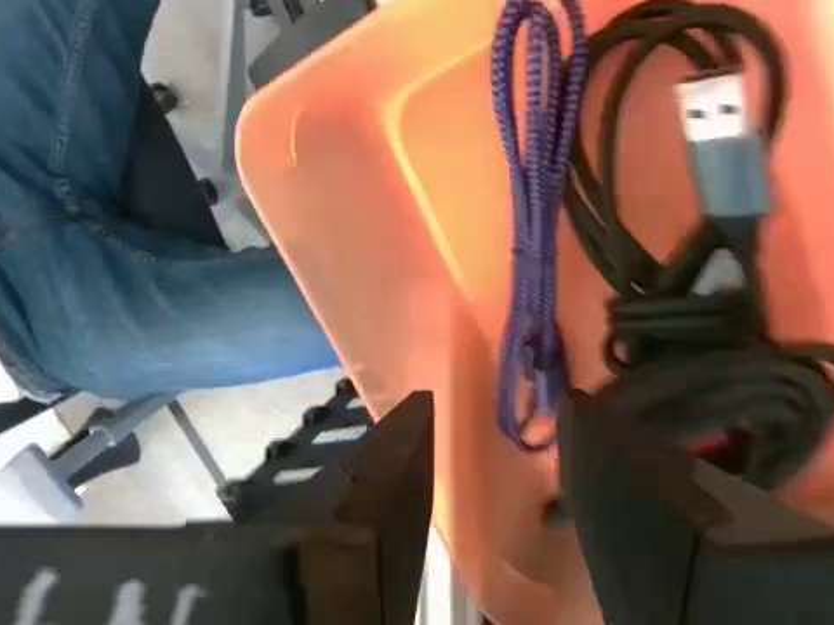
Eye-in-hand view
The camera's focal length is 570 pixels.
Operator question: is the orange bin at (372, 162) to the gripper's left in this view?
Yes.
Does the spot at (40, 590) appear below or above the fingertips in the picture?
Below.
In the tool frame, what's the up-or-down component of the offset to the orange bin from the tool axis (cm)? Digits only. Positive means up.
+3.7
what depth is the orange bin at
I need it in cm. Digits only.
18.8
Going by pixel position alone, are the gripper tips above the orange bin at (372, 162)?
No.
